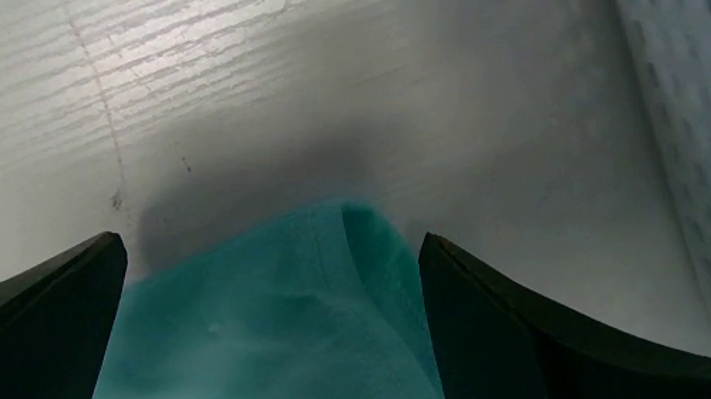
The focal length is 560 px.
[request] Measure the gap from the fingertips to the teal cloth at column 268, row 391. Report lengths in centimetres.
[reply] 5.4
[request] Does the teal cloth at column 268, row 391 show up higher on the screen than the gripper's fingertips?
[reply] no
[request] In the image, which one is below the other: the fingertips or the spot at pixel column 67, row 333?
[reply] the spot at pixel column 67, row 333
